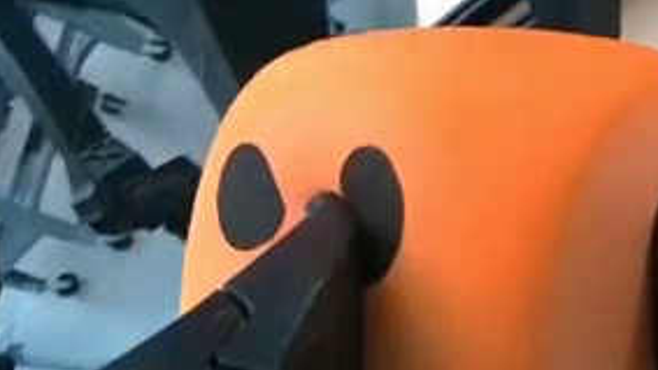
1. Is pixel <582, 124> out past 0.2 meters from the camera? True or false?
false
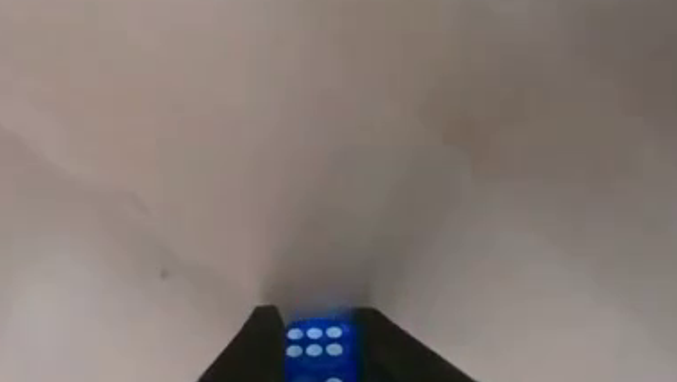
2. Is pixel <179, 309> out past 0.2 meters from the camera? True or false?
false
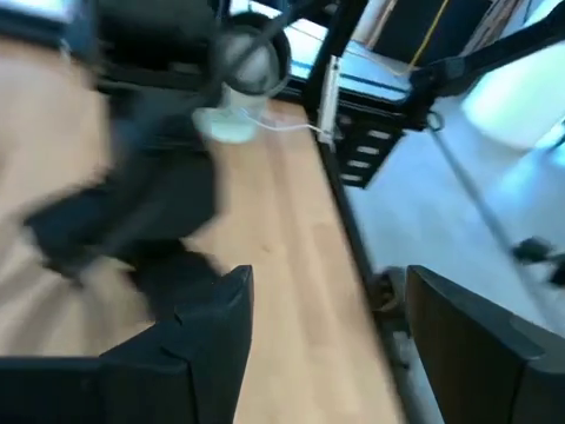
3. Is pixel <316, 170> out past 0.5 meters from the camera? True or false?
true
